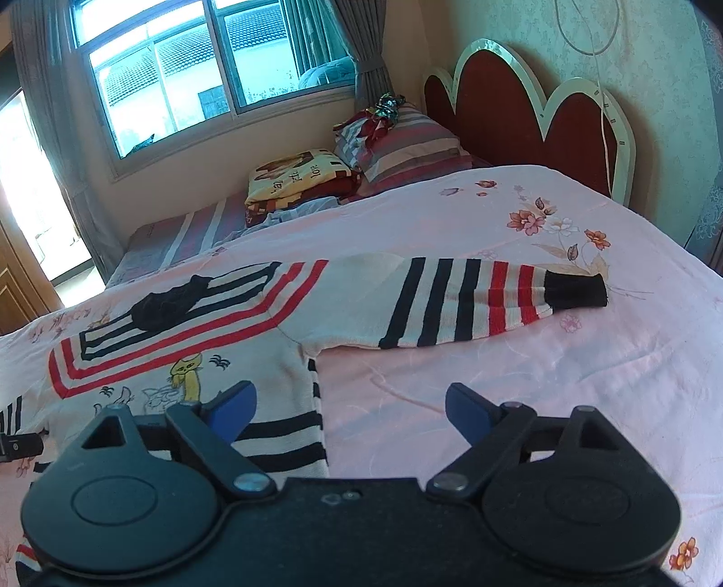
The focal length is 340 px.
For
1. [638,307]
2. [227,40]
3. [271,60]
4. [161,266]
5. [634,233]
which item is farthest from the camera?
[271,60]

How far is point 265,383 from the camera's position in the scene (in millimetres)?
326

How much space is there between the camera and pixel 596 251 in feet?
1.233

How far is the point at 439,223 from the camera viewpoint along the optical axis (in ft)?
1.656

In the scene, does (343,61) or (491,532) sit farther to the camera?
(343,61)

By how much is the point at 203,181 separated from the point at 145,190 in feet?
1.275

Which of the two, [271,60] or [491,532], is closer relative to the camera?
[491,532]

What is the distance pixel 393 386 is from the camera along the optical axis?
30.4 centimetres

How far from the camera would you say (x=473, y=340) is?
1.063 feet

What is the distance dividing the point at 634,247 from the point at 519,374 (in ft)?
1.001

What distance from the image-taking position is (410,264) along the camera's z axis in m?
0.434

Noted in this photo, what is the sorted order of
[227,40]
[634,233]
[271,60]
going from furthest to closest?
[271,60]
[227,40]
[634,233]

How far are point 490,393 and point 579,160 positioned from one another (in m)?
1.002

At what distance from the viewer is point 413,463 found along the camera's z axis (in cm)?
24.4

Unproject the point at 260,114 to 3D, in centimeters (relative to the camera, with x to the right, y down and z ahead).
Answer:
(-54.4, -110.6, 164.3)

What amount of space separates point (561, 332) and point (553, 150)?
39.08 inches

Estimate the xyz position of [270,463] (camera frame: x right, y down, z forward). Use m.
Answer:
(-0.071, 0.132, 0.256)

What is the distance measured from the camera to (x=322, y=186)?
132.2cm

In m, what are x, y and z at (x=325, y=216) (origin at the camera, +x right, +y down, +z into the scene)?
(-0.056, -0.168, 0.608)

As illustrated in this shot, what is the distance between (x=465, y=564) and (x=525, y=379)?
0.911 feet

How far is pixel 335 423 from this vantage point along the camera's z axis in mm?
285

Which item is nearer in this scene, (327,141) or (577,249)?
(577,249)

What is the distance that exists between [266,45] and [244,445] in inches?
97.82
